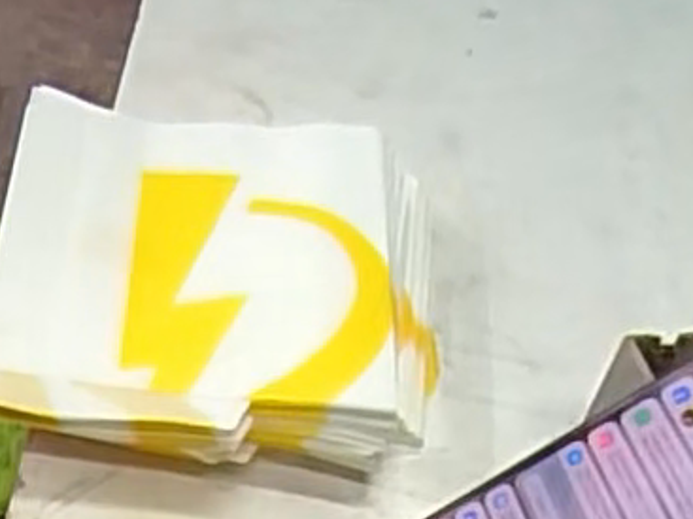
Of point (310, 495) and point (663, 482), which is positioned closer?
point (663, 482)

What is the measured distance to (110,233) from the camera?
543mm

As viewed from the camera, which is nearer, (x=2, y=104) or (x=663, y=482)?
(x=663, y=482)

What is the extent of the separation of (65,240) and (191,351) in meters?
0.087

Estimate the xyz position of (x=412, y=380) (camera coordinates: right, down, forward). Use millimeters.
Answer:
(28, 56, 573)

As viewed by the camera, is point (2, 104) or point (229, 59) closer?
point (229, 59)

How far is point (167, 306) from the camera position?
51.1 cm

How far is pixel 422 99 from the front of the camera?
0.762 m

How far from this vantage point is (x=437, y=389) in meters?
0.588

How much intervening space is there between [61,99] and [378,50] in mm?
276

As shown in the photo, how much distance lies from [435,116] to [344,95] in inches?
2.16

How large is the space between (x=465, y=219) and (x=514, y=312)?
8.5 centimetres

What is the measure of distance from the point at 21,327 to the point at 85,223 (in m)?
0.073

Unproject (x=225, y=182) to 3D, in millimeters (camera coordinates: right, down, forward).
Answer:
(-58, -36, 574)

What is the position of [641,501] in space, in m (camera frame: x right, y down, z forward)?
(0.101, 0.086, 0.457)

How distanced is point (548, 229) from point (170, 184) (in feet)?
0.783

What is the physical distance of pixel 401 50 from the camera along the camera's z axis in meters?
0.814

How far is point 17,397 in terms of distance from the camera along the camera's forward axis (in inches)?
18.29

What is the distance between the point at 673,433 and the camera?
1.527 feet

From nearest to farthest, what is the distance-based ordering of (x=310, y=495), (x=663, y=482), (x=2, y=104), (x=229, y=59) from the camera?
(x=663, y=482), (x=310, y=495), (x=229, y=59), (x=2, y=104)

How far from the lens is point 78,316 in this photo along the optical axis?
50.0 centimetres

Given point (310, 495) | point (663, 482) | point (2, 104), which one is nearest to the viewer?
point (663, 482)

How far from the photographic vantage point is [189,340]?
0.497 m
